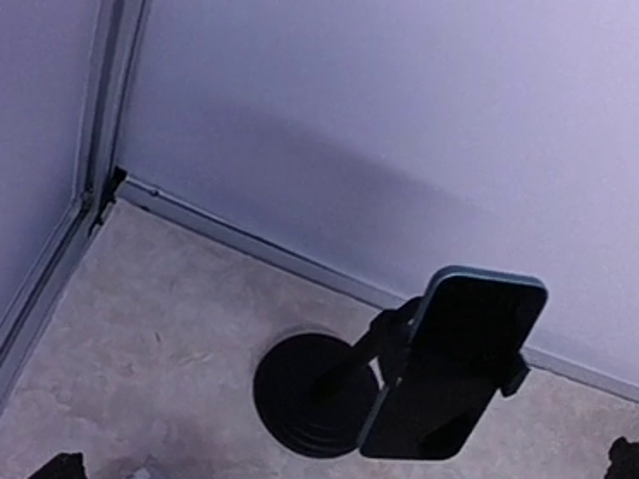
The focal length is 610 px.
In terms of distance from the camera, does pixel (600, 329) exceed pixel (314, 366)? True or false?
True.
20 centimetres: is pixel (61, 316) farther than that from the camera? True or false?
True.
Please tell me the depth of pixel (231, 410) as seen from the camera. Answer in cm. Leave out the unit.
48.3
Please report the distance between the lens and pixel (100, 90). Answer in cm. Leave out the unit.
47.1
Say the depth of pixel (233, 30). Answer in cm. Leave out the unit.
43.7
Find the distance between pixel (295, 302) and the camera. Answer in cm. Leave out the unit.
56.6
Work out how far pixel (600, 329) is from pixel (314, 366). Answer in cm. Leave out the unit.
32.3
